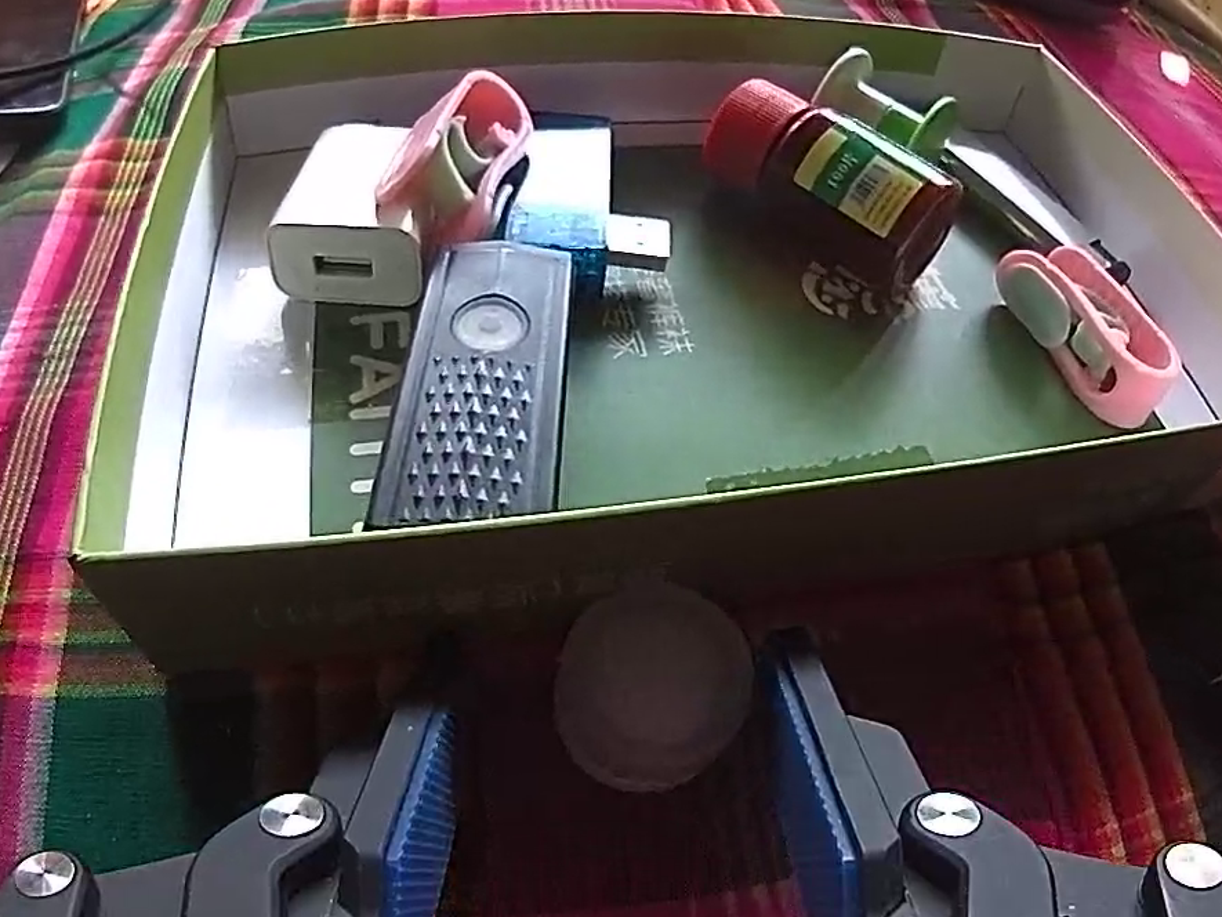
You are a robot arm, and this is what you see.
In which direction, leftward or rightward from the camera, would a sideways sweep of the green spool bring it into contact with the white charger? -> leftward
If the photo were cut vertically halfway between the green spool and the pink clip, would the pink clip be on the left or right piece? -> left
In a right-to-left scan of the image, is the red-capped bottle near 836,173 met after or before the midpoint? -> before
If an ultrasonic sensor beside the lens pinged both, which echo would return first: the pale round lid or the green spool? -> the pale round lid
If the pale round lid and the red-capped bottle near 836,173 swapped places, which one would move leftward in the picture, the red-capped bottle near 836,173 or the pale round lid? -> the red-capped bottle
